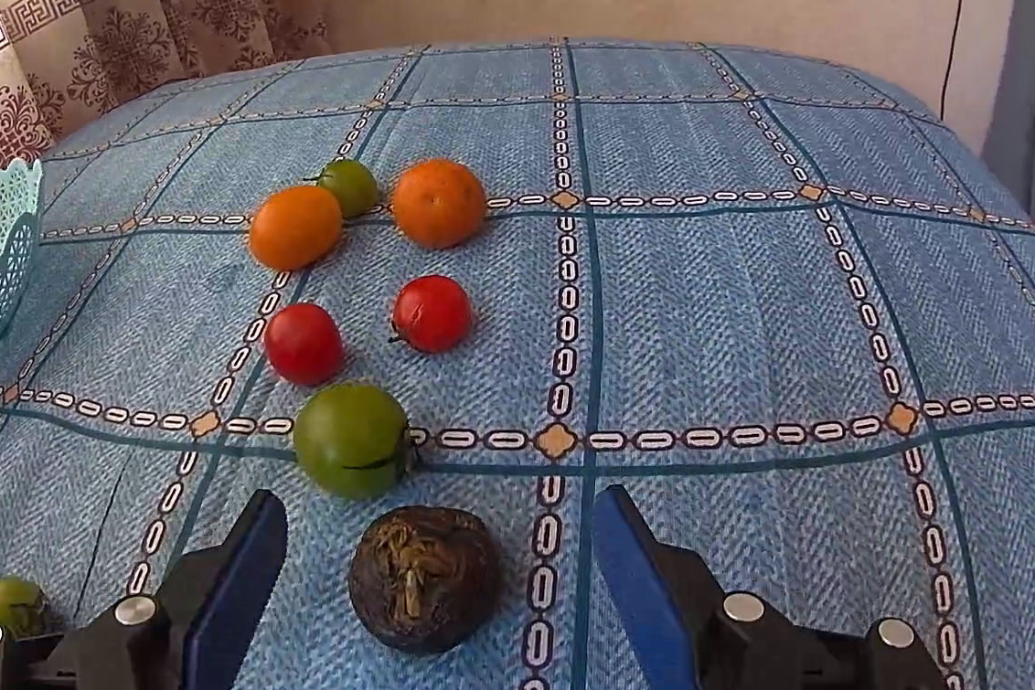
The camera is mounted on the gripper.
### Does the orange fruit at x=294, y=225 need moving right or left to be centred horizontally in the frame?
Right.

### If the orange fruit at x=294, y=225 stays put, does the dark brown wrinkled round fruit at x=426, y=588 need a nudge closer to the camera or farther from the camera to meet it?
Farther.

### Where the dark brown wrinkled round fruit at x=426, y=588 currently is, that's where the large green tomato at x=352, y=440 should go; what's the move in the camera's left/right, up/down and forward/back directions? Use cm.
Right by 2.1 cm, then down by 3.2 cm, then back by 2.8 cm.

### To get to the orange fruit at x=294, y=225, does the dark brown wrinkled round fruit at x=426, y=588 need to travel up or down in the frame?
Up.

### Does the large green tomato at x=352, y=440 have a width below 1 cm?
No.

